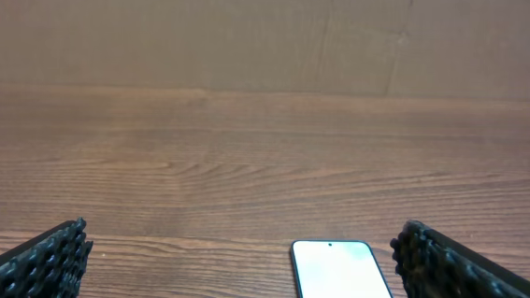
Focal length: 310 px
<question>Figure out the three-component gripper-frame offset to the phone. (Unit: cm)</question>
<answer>right by 9.5, down by 15.7, forward by 12.1</answer>
